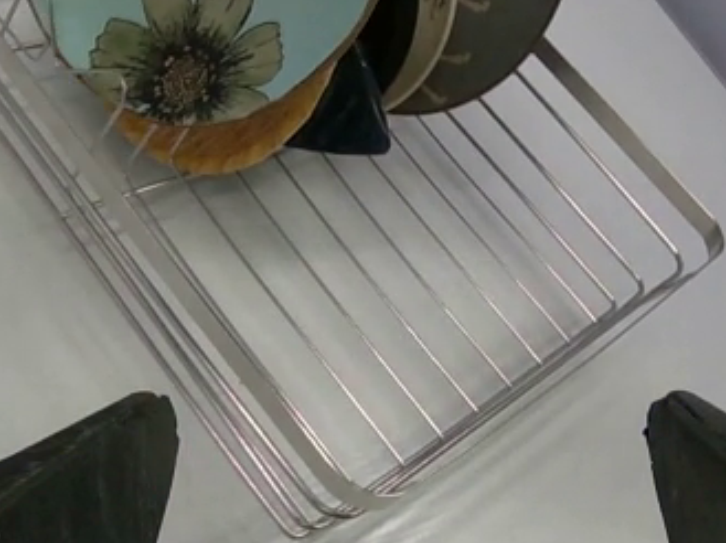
Compared with the fingertips, the flower design sits off to the side by 11.2 centimeters to the left.
